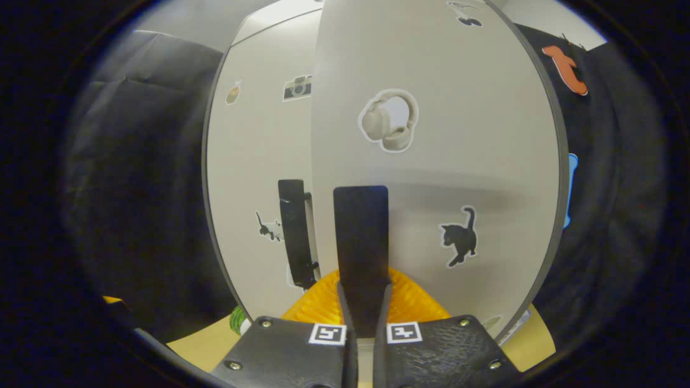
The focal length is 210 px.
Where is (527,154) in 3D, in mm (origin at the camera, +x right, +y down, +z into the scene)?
(141, -34, 107)

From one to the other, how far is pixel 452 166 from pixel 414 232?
0.203 ft

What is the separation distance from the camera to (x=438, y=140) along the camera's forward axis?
0.125m

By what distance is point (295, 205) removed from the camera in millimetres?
197

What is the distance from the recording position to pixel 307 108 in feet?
0.711

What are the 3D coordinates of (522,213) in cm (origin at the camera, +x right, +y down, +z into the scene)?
(14.1, 2.0, 11.6)

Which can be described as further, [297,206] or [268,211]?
[268,211]

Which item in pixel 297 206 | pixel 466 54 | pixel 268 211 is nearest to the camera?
pixel 466 54

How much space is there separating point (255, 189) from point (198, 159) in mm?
222

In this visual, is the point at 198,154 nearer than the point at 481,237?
No

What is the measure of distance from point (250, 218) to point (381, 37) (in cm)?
29.4

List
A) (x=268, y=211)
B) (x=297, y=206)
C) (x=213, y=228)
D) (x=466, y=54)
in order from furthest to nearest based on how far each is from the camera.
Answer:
(x=213, y=228), (x=268, y=211), (x=297, y=206), (x=466, y=54)

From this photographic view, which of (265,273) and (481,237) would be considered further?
(265,273)

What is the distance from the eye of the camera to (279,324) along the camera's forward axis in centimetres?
6.7

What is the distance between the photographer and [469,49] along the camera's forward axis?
102 mm

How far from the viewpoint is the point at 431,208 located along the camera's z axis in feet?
0.439

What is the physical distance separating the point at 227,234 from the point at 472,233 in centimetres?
34.7

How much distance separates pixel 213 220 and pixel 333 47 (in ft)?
1.157

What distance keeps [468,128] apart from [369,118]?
7.3 cm

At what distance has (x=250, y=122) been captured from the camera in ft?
0.817

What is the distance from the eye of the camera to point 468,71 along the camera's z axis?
108mm

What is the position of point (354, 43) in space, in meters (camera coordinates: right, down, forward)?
(0.003, -0.145, 0.127)

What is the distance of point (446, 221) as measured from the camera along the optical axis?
5.21 inches
